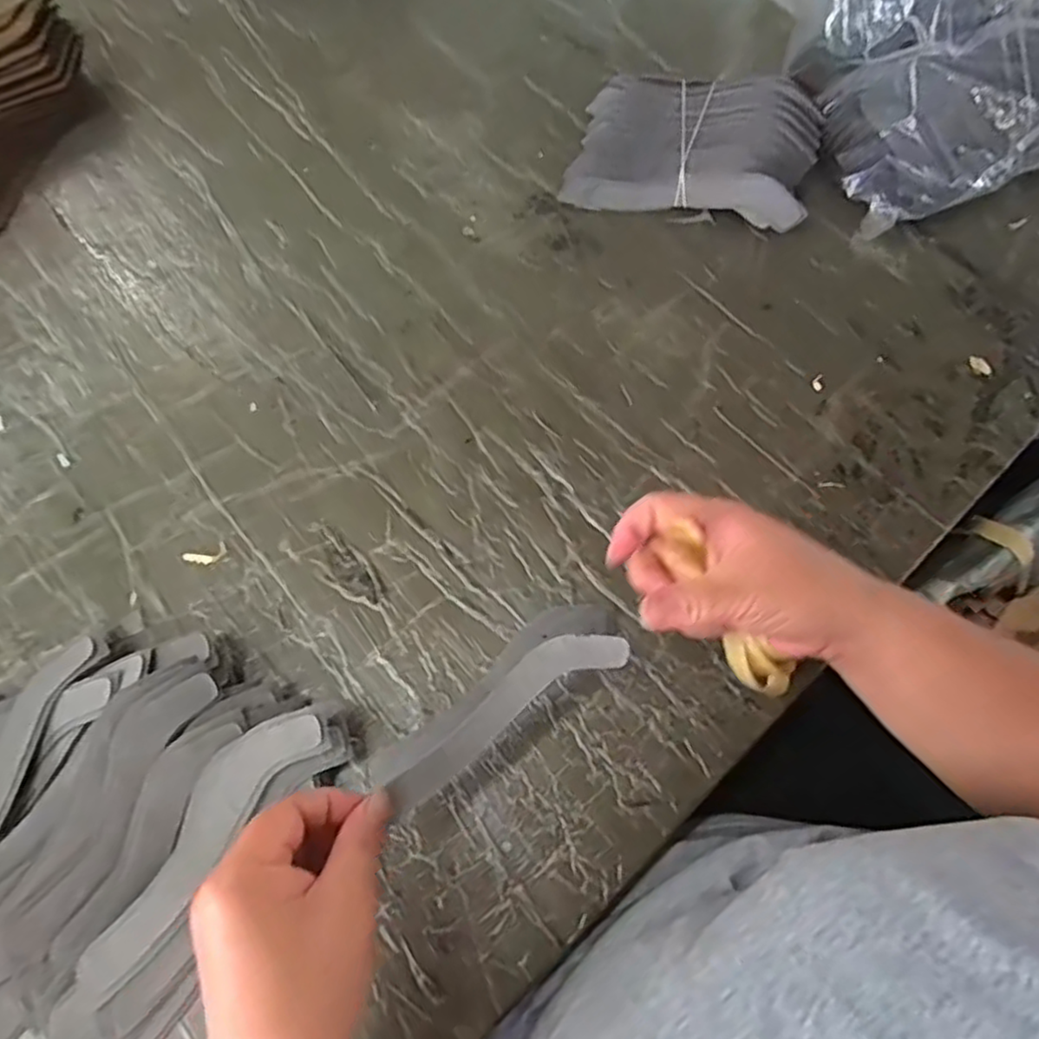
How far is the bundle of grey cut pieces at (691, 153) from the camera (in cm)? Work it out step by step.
Opposite edges: (585, 131), (816, 158)
Actual size ≈ 18.4 cm
Size in the image = √((816 - 585)² + (158 - 131)²) = 233 px
Focal length ≈ 680 px
Depth = focal length × actual size / size in the image = 680 × 18.4 / 233 = 53.7 cm
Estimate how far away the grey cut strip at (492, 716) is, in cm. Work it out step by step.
Opposite edges: (382, 795), (616, 636)
Actual size ≈ 13.9 cm
Size in the image = √((616 - 382)² + (795 - 636)²) = 283 px
Depth = focal length × actual size / size in the image = 680 × 13.9 / 283 = 33.4 cm
